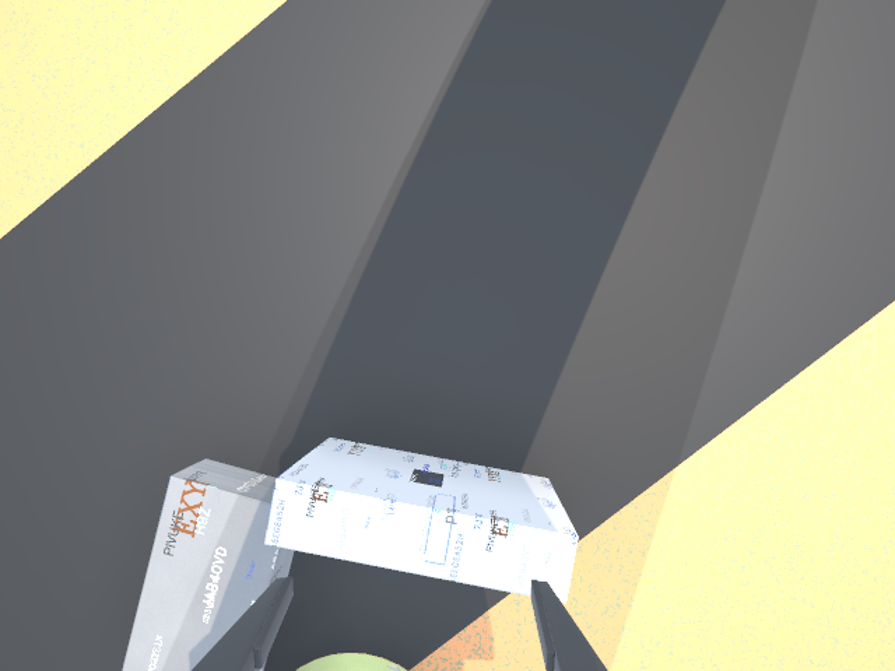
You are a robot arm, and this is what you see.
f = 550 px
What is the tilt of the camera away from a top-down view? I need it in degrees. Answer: 2°
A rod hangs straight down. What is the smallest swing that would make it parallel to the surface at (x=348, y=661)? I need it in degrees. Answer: 0°
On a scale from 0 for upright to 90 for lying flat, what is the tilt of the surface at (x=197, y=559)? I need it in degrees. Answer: 90°
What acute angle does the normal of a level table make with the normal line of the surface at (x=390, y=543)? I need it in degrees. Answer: 0°
